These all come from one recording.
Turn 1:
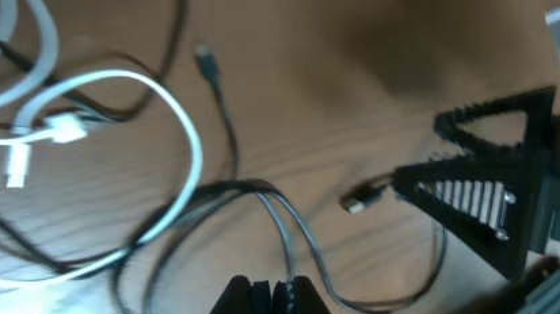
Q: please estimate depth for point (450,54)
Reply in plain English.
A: The depth is 40.8 cm.
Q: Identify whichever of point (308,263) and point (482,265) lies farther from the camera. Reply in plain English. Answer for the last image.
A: Point (482,265), I'd say.
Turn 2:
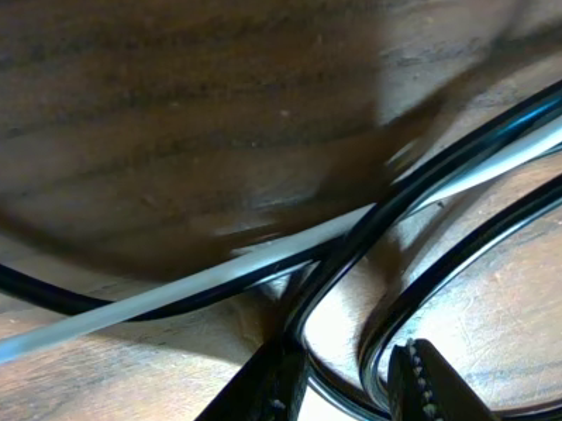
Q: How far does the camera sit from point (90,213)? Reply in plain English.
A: Depth: 7.1 cm.
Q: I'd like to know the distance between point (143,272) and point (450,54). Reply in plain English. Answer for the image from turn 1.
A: roughly 32.5 cm
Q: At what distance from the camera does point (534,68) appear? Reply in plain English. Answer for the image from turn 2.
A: Its depth is about 6.4 cm.
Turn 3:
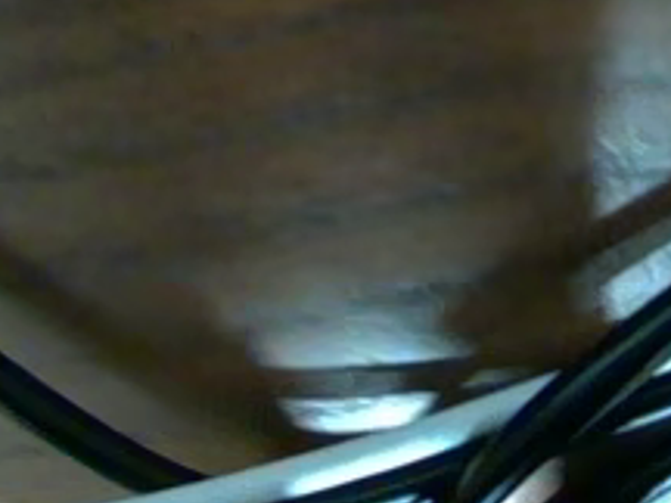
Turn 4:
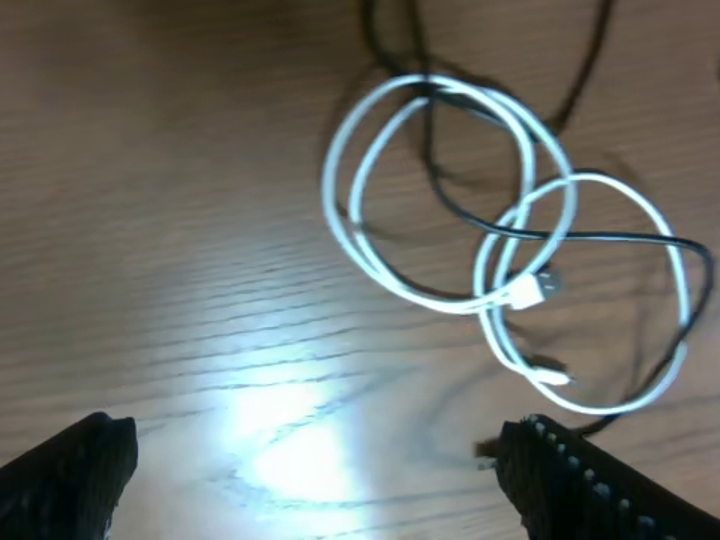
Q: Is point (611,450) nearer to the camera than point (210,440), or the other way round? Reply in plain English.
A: The nearer one is point (210,440).
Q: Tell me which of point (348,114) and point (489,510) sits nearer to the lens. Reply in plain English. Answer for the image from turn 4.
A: Point (348,114) is nearer.
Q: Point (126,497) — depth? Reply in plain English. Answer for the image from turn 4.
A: It's roughly 22.0 cm from the lens.
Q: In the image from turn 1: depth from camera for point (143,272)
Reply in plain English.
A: Somewhere near 26.8 cm.
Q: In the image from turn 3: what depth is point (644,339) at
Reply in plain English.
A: Around 7.7 cm.
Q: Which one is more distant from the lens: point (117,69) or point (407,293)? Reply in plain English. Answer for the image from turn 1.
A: Point (407,293) lies farther out.
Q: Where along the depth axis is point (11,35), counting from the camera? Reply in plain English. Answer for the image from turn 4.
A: Looks like 16.7 cm.
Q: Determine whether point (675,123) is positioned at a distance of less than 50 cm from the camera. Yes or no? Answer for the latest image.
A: yes
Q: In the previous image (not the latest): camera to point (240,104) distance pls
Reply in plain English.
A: I'd say 6.8 cm.
